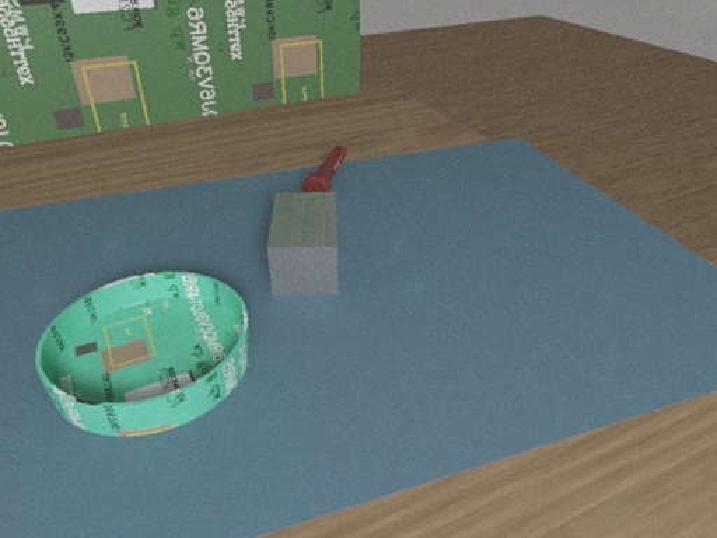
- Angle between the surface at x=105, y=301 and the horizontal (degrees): 87
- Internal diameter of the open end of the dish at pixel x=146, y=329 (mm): 118
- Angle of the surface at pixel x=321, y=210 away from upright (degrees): 90
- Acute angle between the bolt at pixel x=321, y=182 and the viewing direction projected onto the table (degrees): 13
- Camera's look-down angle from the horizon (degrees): 35
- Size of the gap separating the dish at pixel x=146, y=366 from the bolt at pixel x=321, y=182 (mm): 171
